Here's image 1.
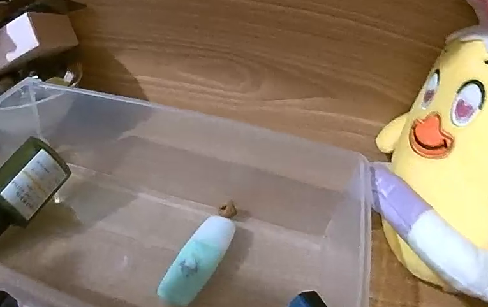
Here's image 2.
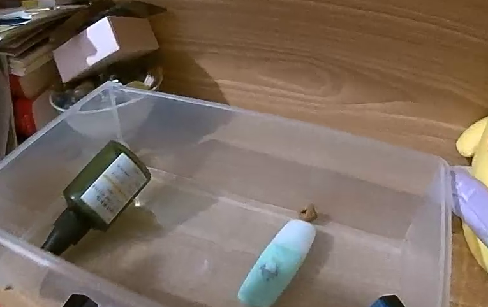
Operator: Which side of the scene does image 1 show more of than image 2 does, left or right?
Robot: Right.
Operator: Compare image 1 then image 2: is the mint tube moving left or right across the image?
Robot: Right.
